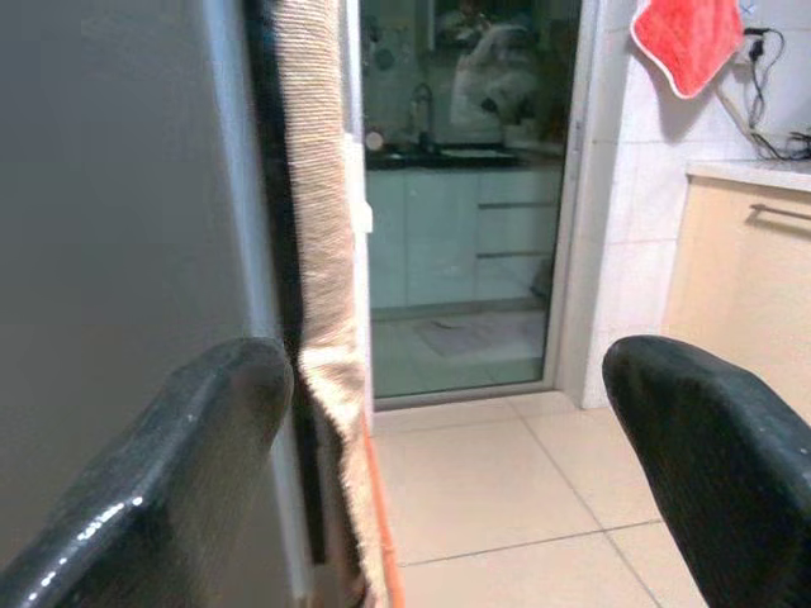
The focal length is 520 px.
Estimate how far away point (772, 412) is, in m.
0.064
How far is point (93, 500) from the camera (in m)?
0.057
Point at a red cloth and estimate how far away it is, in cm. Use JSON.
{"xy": [684, 39], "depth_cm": 113.0}
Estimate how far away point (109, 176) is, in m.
0.189
